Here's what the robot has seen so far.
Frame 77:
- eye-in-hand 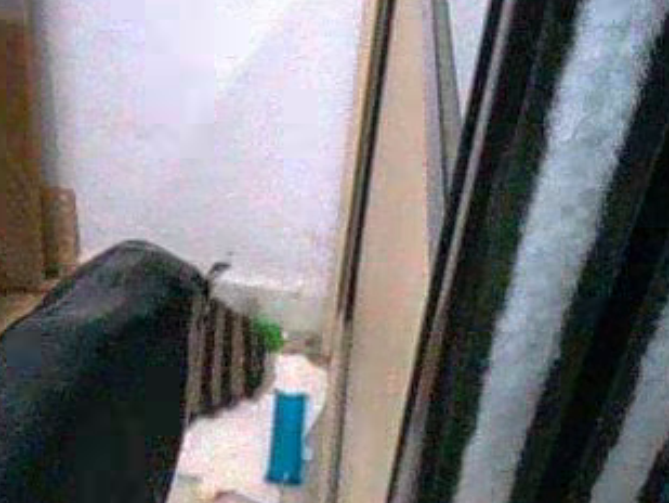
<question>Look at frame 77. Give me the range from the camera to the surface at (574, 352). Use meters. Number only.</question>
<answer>0.157</answer>
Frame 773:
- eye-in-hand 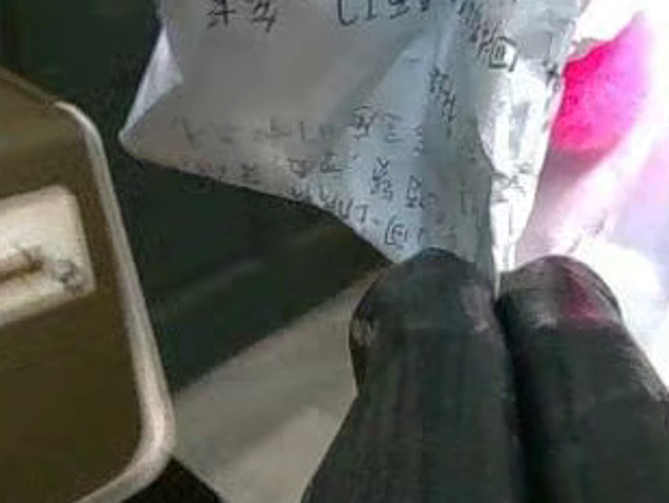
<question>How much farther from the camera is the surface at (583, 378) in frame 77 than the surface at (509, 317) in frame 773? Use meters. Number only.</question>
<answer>0.081</answer>
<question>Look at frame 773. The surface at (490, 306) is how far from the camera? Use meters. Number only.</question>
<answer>0.085</answer>
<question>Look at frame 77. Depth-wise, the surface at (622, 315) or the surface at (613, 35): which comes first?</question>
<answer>surface at (613, 35)</answer>
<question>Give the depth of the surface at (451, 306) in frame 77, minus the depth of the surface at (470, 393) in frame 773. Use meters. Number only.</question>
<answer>0.097</answer>
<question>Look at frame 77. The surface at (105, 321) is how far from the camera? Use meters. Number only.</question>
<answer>0.078</answer>
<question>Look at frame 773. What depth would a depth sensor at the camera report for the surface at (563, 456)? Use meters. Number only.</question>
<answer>0.064</answer>
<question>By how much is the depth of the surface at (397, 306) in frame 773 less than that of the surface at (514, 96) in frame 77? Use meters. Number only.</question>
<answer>0.053</answer>
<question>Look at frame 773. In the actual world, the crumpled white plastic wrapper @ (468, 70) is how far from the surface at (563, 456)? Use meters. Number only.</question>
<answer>0.067</answer>
